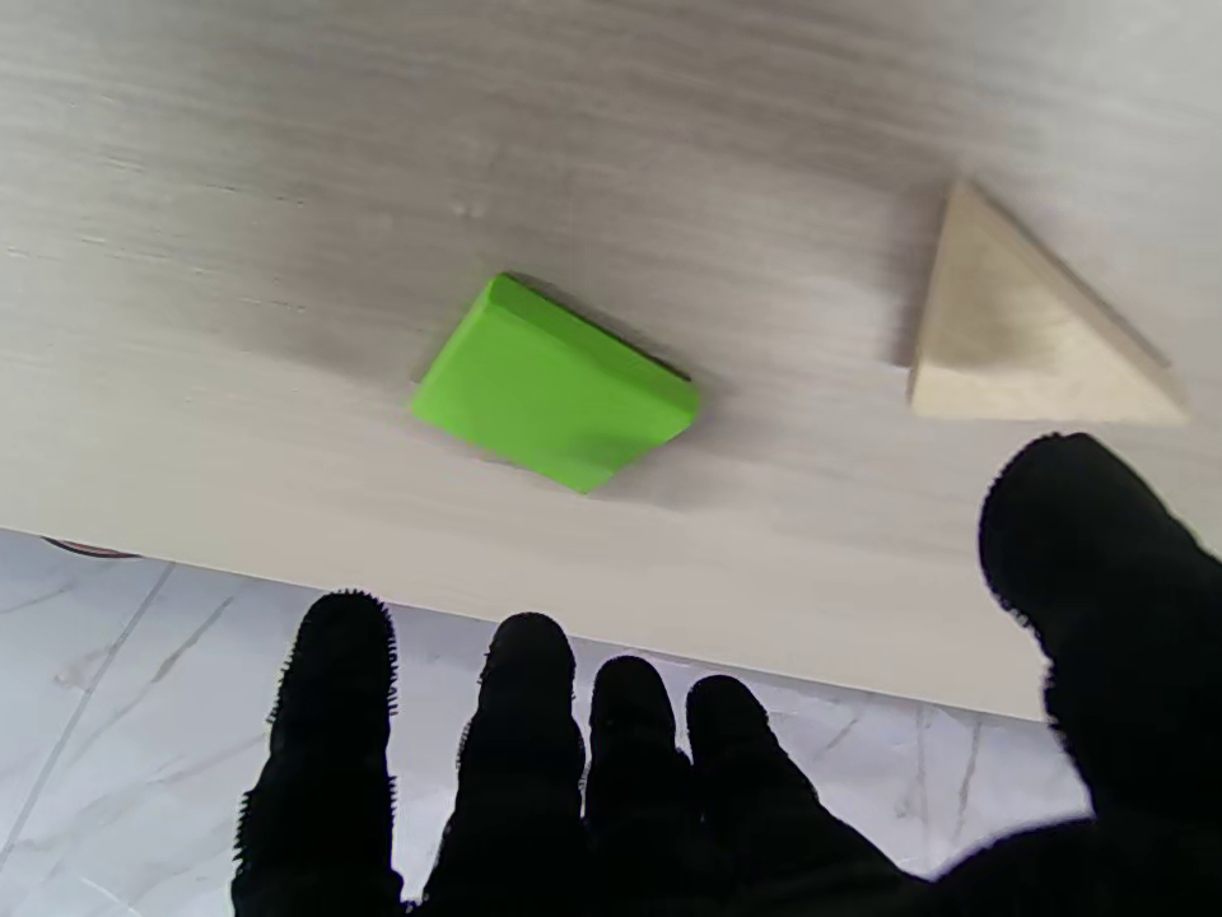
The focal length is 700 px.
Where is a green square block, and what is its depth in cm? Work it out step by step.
Position in the image: (540, 390)
Opposite edges: (449, 338), (647, 451)
Apparent size = sqrt((647 - 449)^2 + (451 - 338)^2) = 228 px
Actual size: about 4.8 cm
Distance from the camera = focal length * actual size / apparent size = 700 * 4.8 / 228 = 14.7 cm
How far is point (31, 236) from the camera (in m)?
0.134
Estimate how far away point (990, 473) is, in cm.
16.5
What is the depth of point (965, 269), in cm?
10.7
